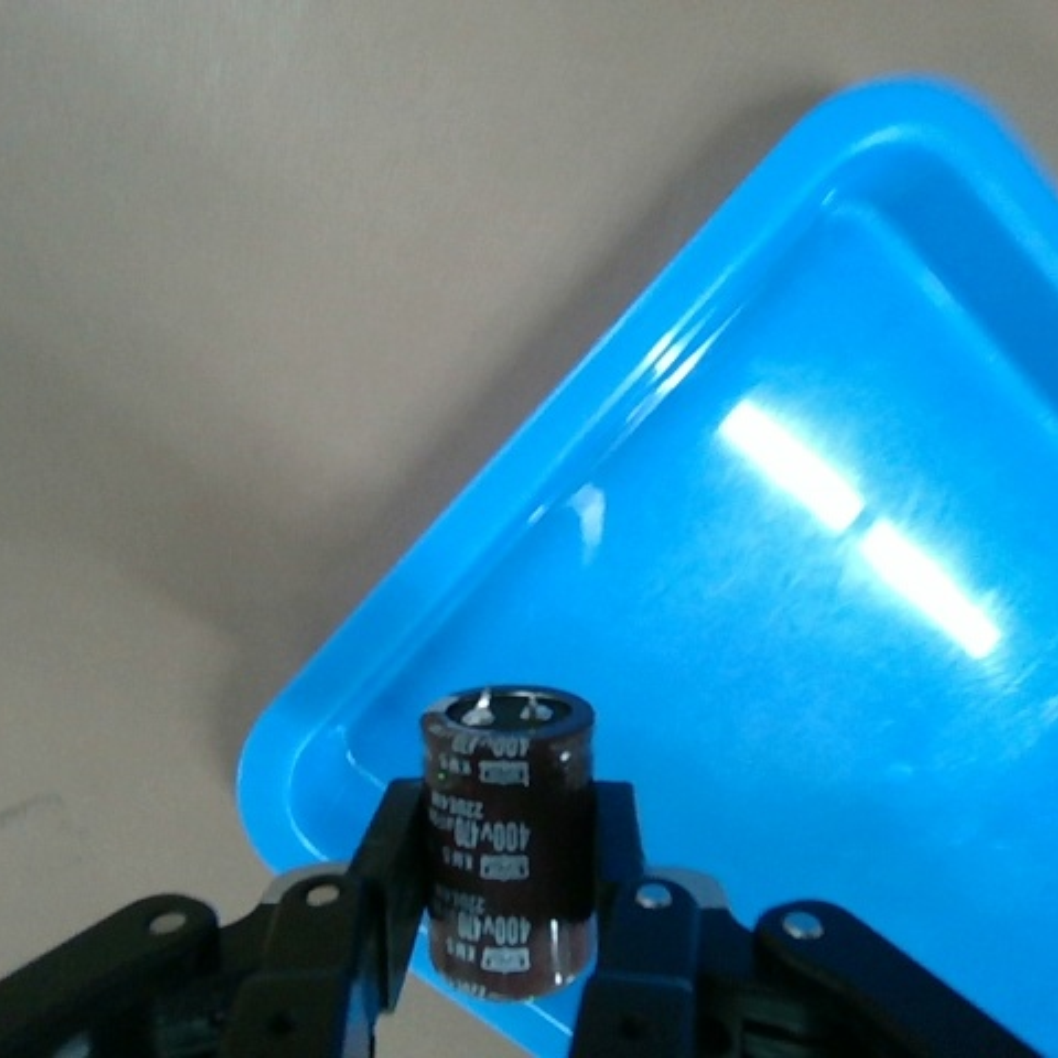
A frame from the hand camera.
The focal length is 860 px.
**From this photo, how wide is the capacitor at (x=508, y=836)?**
Maybe 2.7 centimetres.

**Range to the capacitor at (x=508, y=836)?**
It's about 13.2 centimetres away.

